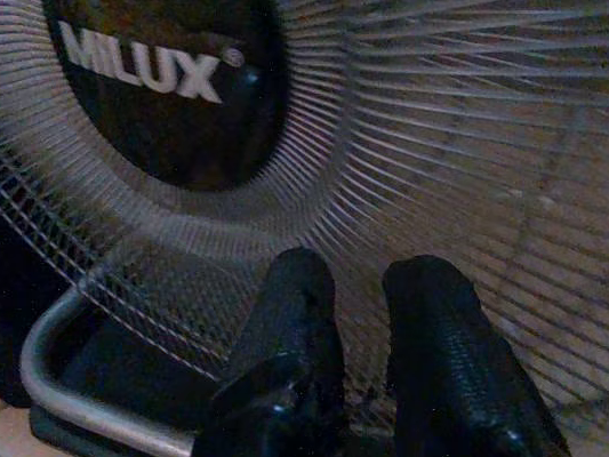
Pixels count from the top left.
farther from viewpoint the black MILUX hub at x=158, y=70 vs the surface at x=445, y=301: the black MILUX hub at x=158, y=70
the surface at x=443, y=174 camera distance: 13.4 cm
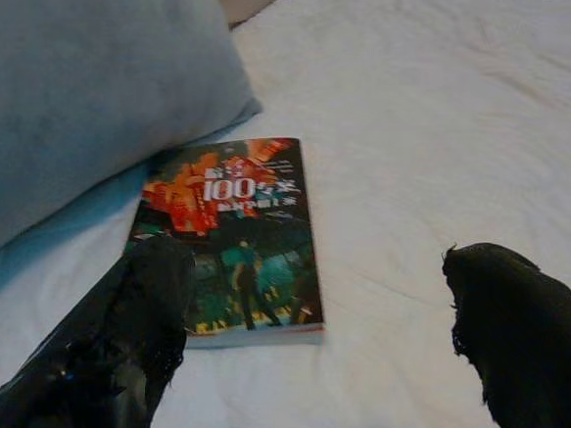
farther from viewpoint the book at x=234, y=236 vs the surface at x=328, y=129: the surface at x=328, y=129
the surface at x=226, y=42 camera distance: 40.0 cm
